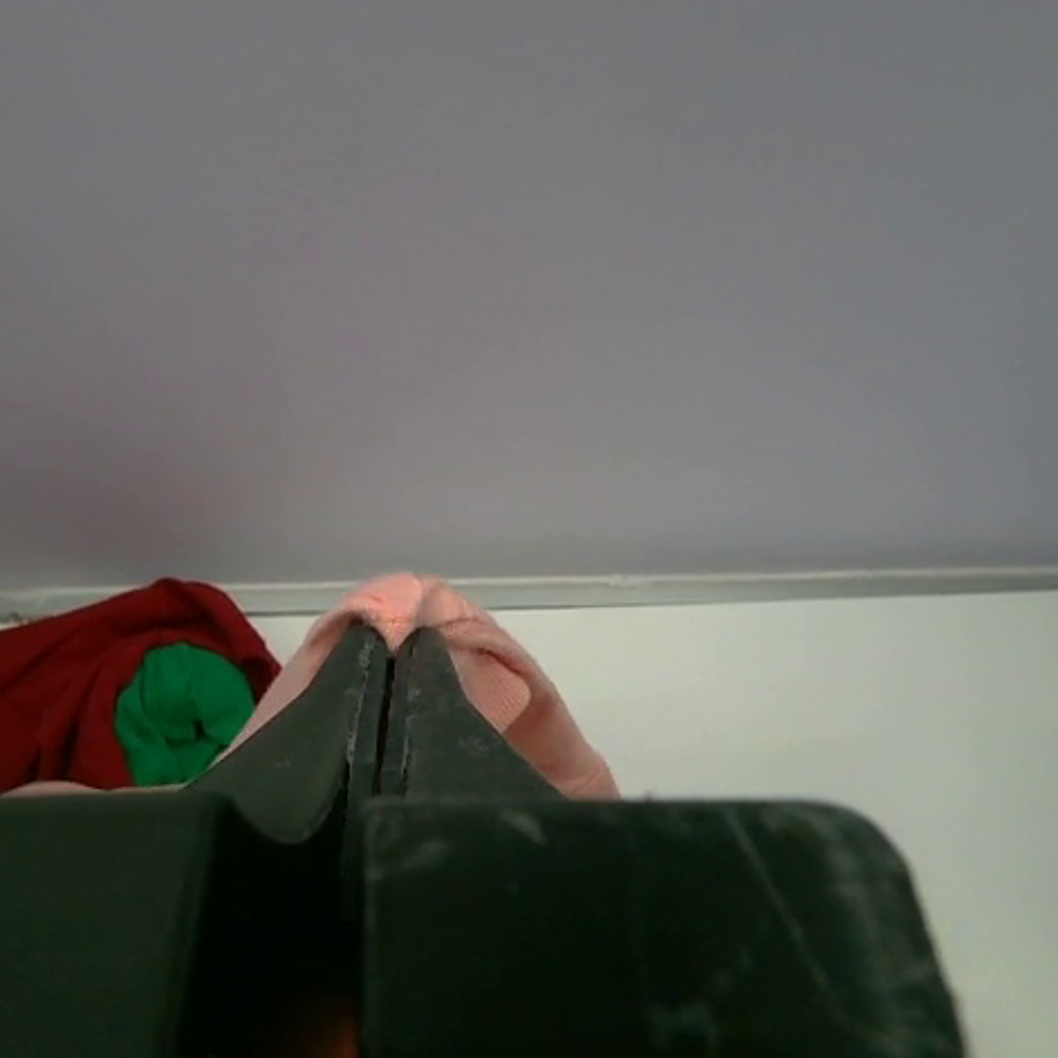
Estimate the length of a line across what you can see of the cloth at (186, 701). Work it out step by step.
True size ≈ 10.5 cm
Opposite edges: (131, 772), (221, 657)
Apparent size = √((221 − 131)² + (772 − 657)²) = 146 px
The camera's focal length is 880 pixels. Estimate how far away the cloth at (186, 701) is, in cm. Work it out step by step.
Depth = focal length × true size / apparent size = 880 × 10.5 / 146 = 63.3 cm
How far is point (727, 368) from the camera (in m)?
0.666
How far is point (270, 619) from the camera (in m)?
0.800
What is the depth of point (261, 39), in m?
0.467
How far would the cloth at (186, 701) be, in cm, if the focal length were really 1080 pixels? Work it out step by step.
Depth = focal length × true size / apparent size = 1080 × 10.5 / 146 = 77.7 cm
